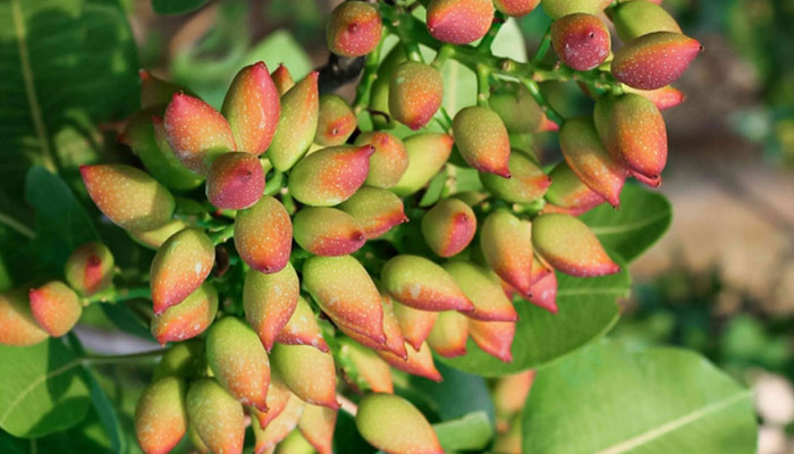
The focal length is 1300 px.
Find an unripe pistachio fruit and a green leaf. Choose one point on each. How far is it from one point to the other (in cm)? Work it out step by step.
Unripe pistachio fruit: at (128, 195), depth ≈ 28.1 cm
Green leaf: at (555, 328), depth ≈ 34.9 cm
Offset across the image ≈ 10.6 cm
Depth offset = 34.9 - 28.1 = 6.8 cm
Distance = √(offset across the image² + depth offset²) = √(10.6² + 6.8²) = 12.6 cm
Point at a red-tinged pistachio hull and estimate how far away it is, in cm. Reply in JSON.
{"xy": [295, 124], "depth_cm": 27.9}
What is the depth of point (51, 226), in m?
0.333
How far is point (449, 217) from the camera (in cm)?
28.9
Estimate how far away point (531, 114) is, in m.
0.302
